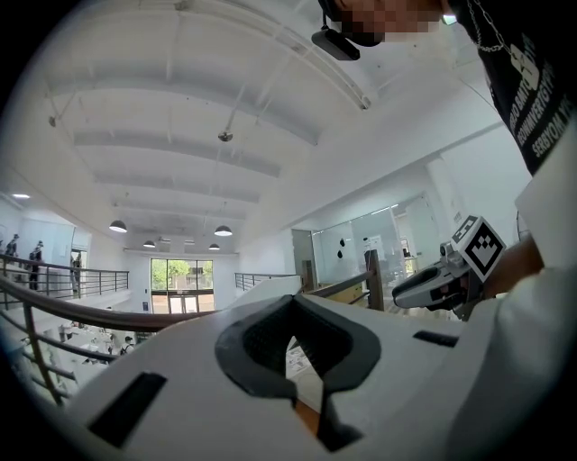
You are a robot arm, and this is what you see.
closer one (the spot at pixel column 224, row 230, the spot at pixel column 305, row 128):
spot at pixel column 305, row 128
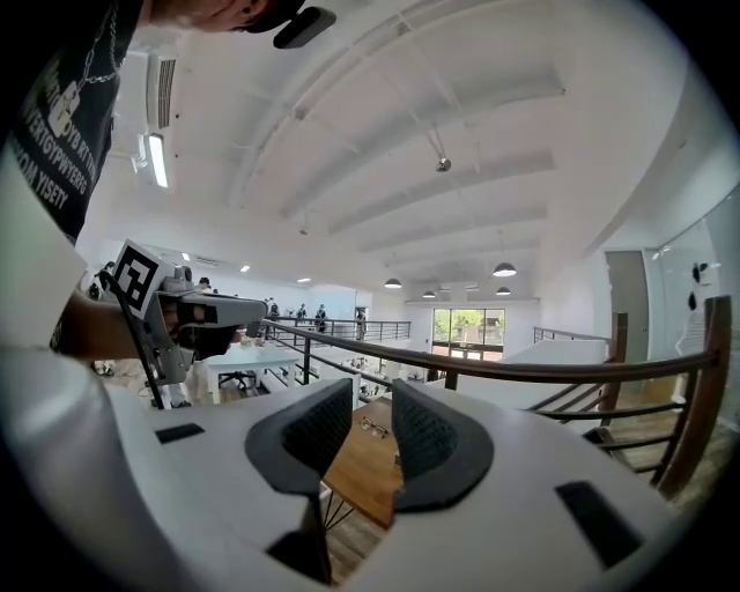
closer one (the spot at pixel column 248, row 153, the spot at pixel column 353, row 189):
spot at pixel column 248, row 153
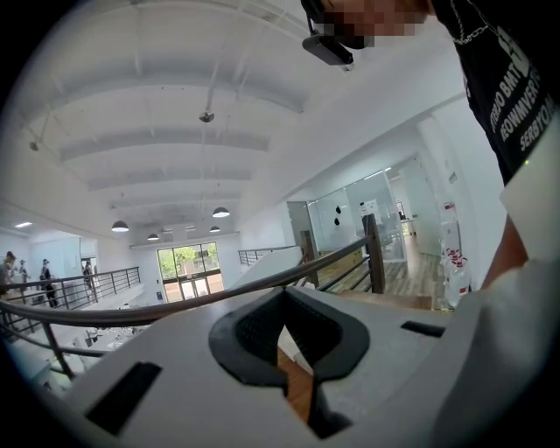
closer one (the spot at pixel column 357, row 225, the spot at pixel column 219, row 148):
spot at pixel column 219, row 148
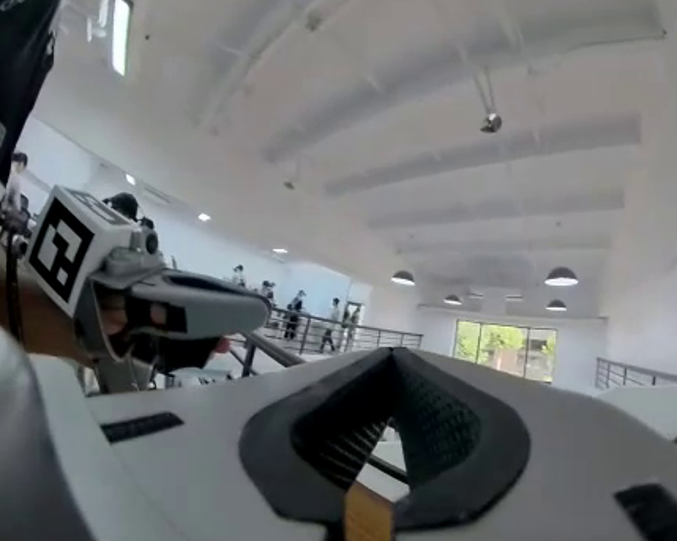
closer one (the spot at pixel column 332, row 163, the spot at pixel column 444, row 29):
spot at pixel column 444, row 29
